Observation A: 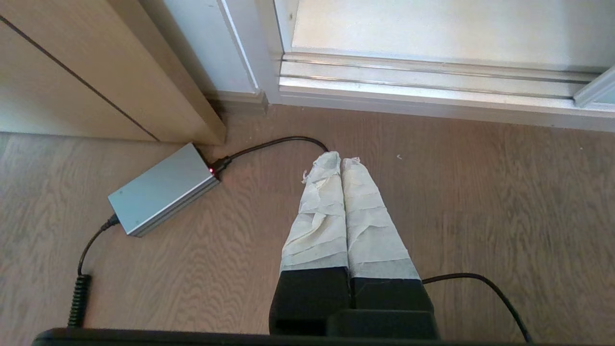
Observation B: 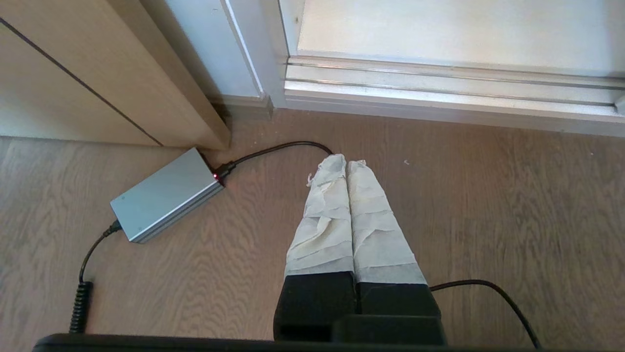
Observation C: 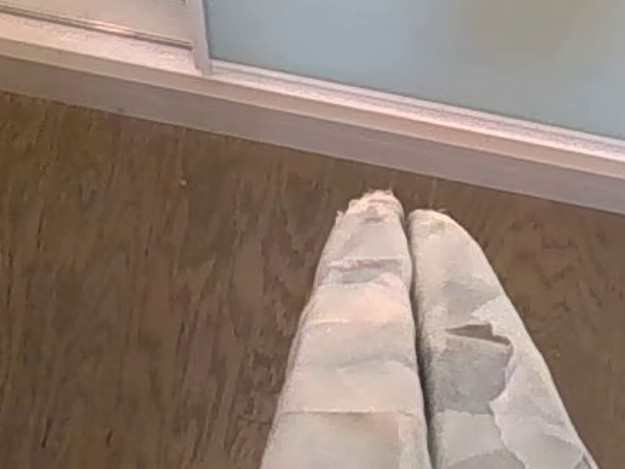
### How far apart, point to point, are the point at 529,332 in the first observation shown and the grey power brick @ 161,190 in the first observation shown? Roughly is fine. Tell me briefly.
approx 788 millimeters

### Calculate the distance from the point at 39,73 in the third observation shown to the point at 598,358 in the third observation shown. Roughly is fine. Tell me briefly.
Roughly 493 millimeters.

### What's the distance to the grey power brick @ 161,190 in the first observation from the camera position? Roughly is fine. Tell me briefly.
I'd estimate 667 millimeters.

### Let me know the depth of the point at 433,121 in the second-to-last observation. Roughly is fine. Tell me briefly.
Around 750 millimeters.

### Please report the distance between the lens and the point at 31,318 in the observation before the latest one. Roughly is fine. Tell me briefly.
653 millimeters, roughly.

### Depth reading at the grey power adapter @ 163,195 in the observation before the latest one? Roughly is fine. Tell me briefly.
Around 667 millimeters.

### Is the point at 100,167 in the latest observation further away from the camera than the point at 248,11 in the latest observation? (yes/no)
yes

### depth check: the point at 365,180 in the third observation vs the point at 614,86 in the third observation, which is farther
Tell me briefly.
the point at 365,180 in the third observation

